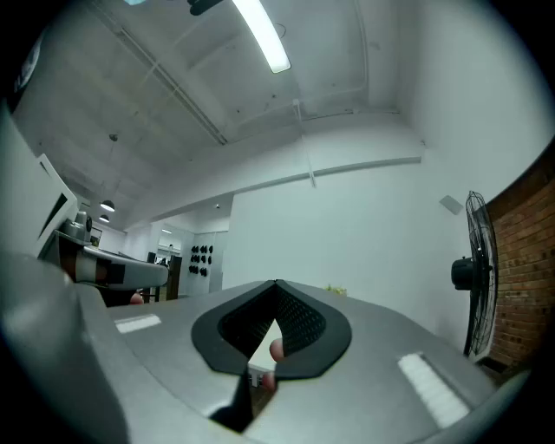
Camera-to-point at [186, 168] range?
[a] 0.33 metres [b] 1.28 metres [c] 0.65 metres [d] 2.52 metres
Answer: [d]
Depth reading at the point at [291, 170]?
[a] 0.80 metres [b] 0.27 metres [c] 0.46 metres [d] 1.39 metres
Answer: [d]
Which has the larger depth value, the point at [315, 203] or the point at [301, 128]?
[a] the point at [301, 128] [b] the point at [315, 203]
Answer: [a]
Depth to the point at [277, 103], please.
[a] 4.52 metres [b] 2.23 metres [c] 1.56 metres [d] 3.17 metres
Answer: [c]
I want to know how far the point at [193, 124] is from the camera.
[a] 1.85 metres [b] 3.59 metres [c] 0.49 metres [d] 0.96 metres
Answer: [a]
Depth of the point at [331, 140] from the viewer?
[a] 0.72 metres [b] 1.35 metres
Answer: [b]
